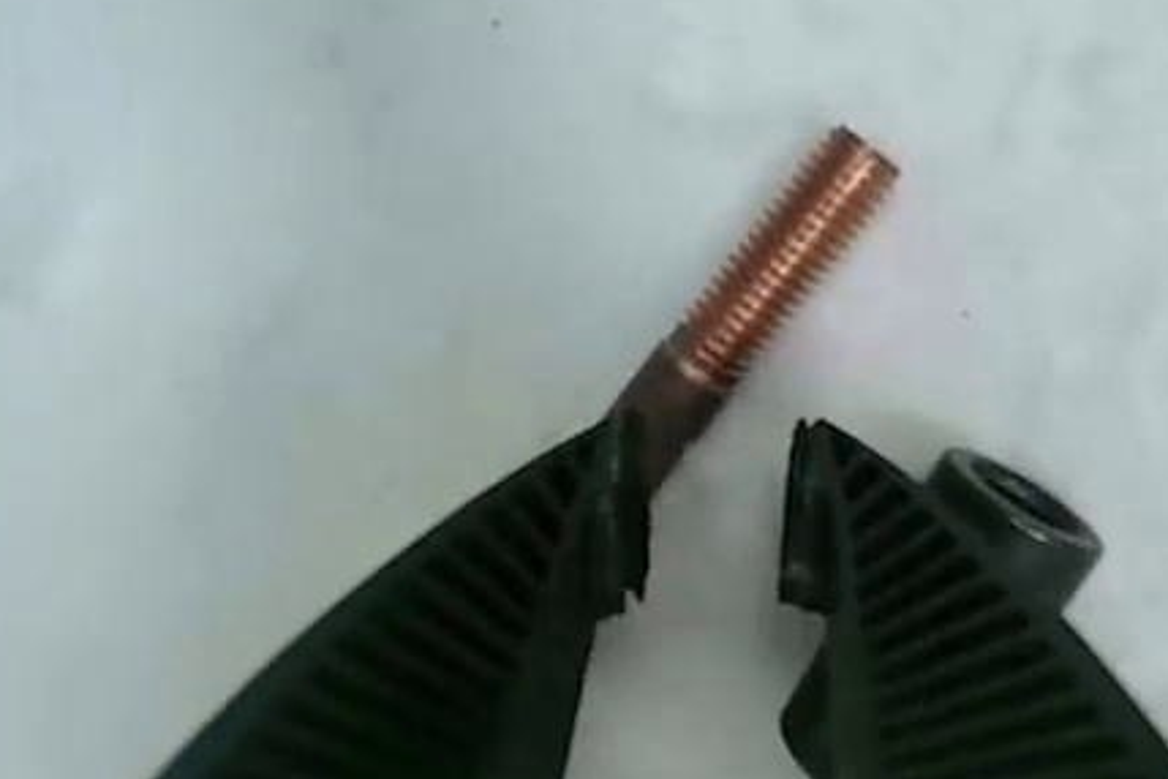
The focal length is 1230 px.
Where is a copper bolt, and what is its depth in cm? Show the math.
Pixel: (804, 232)
Opposite edges: (645, 432), (869, 147)
Apparent size = √((869 - 645)² + (432 - 147)²) = 362 px
Real size ≈ 3.7 cm
Depth = focal length × real size / apparent size = 1230 × 3.7 / 362 = 12.6 cm
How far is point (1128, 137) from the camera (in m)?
0.112
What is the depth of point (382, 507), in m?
0.147
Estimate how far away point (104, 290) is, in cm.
16.5
